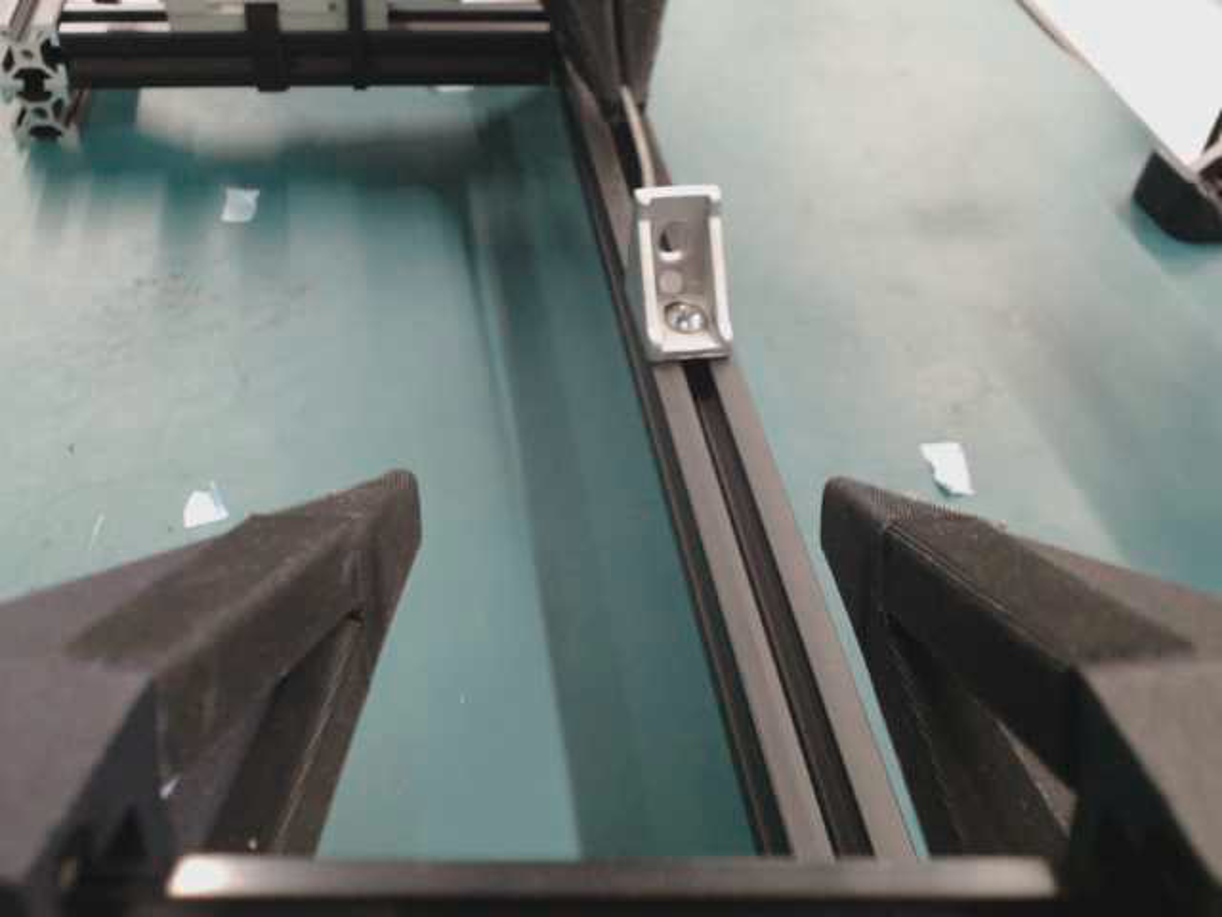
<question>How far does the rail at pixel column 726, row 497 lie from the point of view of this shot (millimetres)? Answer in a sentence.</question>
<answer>The distance between the lens and the rail at pixel column 726, row 497 is 229 millimetres.</answer>
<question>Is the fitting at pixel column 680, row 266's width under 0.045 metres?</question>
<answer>Yep</answer>
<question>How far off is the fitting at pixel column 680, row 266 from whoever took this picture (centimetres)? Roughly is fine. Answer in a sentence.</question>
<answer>The fitting at pixel column 680, row 266 sits 26 centimetres from the camera.</answer>
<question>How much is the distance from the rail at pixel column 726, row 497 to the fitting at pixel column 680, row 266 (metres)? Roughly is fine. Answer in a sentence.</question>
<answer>In the real scene, the rail at pixel column 726, row 497 and the fitting at pixel column 680, row 266 are separated by 0.06 metres, point to point.</answer>
